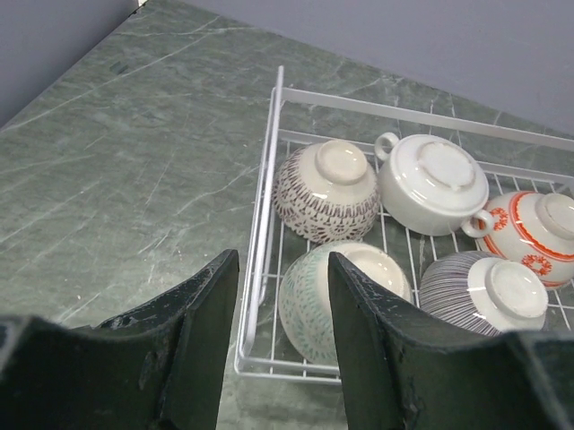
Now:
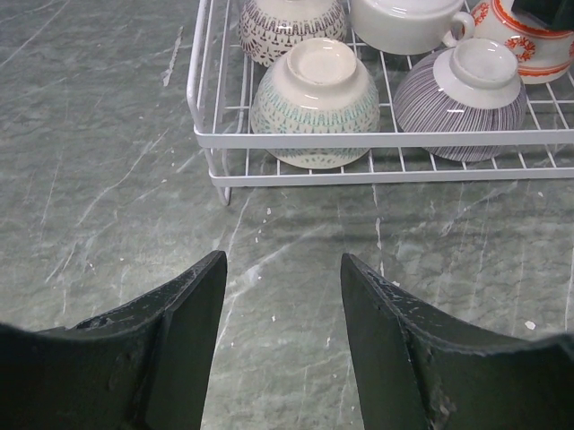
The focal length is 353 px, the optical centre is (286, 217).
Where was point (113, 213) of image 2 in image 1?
[206, 215]
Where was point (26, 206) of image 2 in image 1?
[136, 186]
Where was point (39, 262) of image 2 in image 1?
[137, 235]
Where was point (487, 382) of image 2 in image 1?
on the gripper
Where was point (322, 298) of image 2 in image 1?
hidden
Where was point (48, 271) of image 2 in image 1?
[143, 245]
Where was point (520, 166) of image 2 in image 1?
hidden
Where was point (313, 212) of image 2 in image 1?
hidden
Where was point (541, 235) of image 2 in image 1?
hidden
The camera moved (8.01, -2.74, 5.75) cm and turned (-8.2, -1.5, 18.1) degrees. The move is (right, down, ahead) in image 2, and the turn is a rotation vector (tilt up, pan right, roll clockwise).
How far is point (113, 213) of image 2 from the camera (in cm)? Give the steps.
In image 1: (206, 215)
Lens distortion: small
Corrected for the turn = (206, 215) rotated by (8.2, 1.5, -18.1) degrees = (210, 189)
Shift in x = 210 − 113 = 97 px
Pixels from centre = 210 − 286 = -76 px
Depth = (focal length × move right − pixels from centre × move ahead) ÷ shift = (353 × 8.01 − (-76) × 5.75) ÷ 97 = (2827.53 − (-437)) ÷ 97 = 3264.53 ÷ 97 = 33.7 cm
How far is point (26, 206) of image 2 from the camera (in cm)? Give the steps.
In image 1: (136, 186)
Lens distortion: small
Corrected for the turn = (136, 186) rotated by (8.2, 1.5, -18.1) degrees = (135, 183)
Shift in x = 135 − 26 = 109 px
Pixels from centre = 135 − 286 = -151 px
Depth = (focal length × move right − pixels from centre × move ahead) ÷ shift = (353 × 8.01 − (-151) × 5.75) ÷ 109 = (2827.53 − (-868.25)) ÷ 109 = 3695.78 ÷ 109 = 33.9 cm
